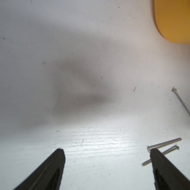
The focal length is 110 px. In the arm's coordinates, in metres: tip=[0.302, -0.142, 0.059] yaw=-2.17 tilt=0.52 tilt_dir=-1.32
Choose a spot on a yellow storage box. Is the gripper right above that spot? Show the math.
Yellow storage box: pixel (180, 21)
Where the gripper would land: (96, 131)
Error right in the picture ≈ 0.087 m
Error up in the picture ≈ 0.122 m
Picture right, in the arm's axes = (cos(yaw), sin(yaw)) = (cos(-2.17), sin(-2.17)) = (-0.564, -0.826)
Picture up, in the arm's axes = (-sin(yaw), cos(yaw)) = (0.826, -0.564)
Move = error right × picture right + error up × picture up = 0.087 × (-0.564, -0.826) + 0.122 × (0.826, -0.564) = (0.052, -0.141) m
New position = tip + move = (0.302, -0.142) + (0.052, -0.141) = (0.354, -0.283) m
Distance to move = √(0.052² + (-0.141)²) = 0.150 m
Lined up (within 0.02 m)? 0.150 ≥ 0.02, so no
